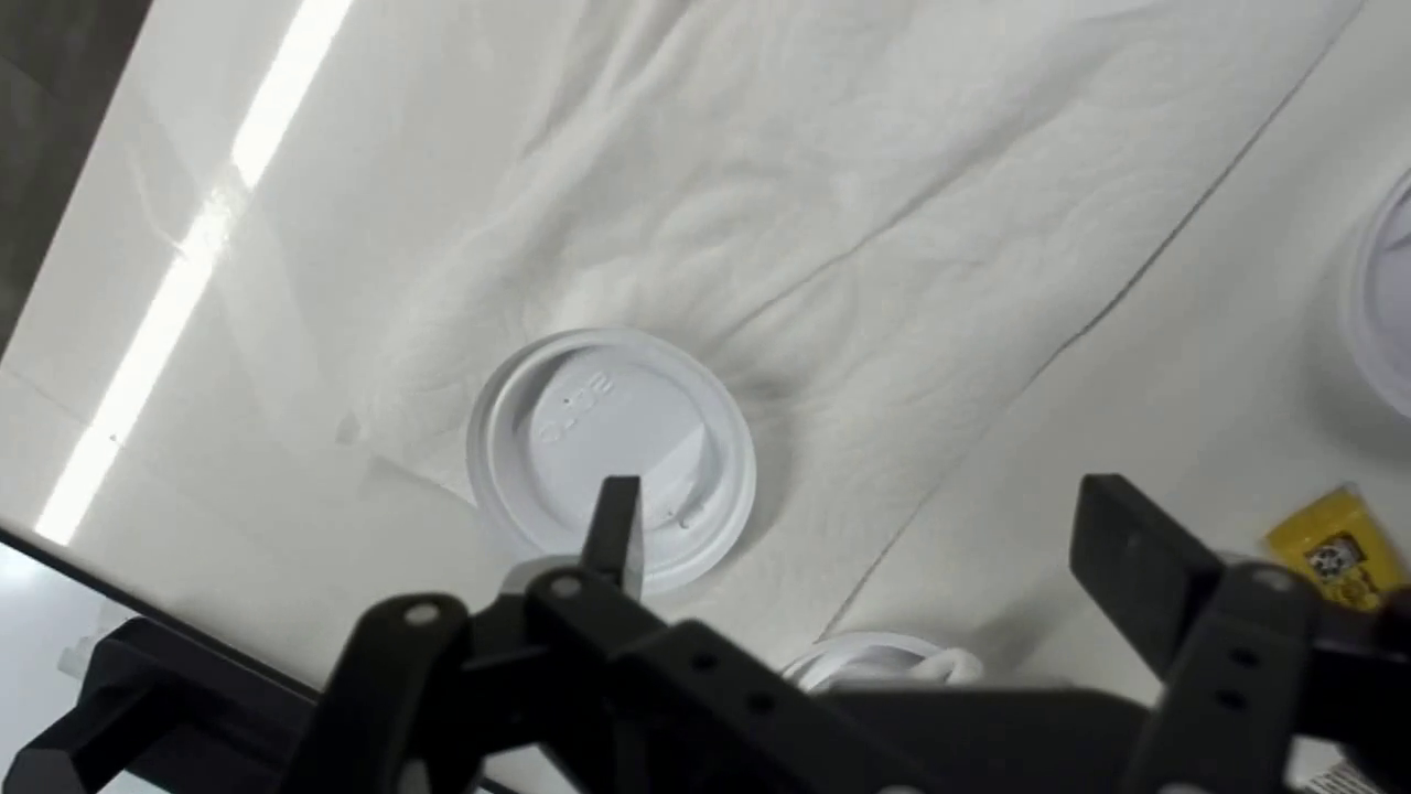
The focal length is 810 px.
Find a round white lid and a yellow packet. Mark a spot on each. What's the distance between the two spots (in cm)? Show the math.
Round white lid: pixel (605, 430), depth ≈ 27.3 cm
Yellow packet: pixel (1339, 553), depth ≈ 24.9 cm
Difference in the image plane ≈ 23.2 cm
Depth difference = 27.3 - 24.9 = 2.4 cm
Distance = √(difference in the image plane² + depth difference²) = √(23.2² + 2.4²) = 23.3 cm
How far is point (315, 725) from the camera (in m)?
0.09
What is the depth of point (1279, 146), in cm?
21.7
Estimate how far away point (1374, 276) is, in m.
0.23
